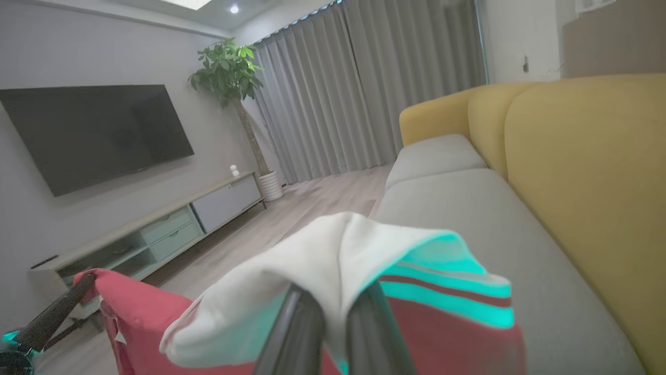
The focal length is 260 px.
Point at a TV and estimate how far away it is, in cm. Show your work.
Position in the image: (93, 135)
Endpoints: (84, 87), (112, 178)
Apparent size = sqrt((112 - 84)**2 + (178 - 87)**2) = 95 px
Actual size ~ 71.0 cm
Depth = focal length * actual size / apparent size = 260 * 71.0 / 95 = 194.3 cm
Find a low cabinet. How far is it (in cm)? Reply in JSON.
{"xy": [155, 234], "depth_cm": 195.7}
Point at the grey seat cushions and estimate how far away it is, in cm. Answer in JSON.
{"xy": [468, 218], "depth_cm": 82.9}
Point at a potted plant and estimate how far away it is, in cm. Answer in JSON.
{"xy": [228, 73], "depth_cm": 292.0}
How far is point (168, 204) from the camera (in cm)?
239.1
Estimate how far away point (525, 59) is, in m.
1.62
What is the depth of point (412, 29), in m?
2.94
